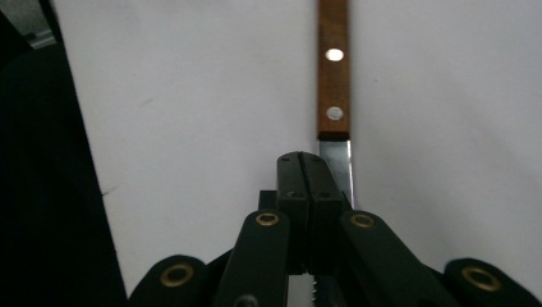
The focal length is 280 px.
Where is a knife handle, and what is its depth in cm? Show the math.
Pixel: (334, 55)
Endpoints: (318, 70), (348, 70)
Size in pixels = 348 - 318 = 30 px
Actual size: about 1.2 cm
Depth = focal length * actual size / size in pixels = 280 * 1.2 / 30 = 11.2 cm
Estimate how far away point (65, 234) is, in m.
0.128
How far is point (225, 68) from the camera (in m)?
0.134
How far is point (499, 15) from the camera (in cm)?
13.0
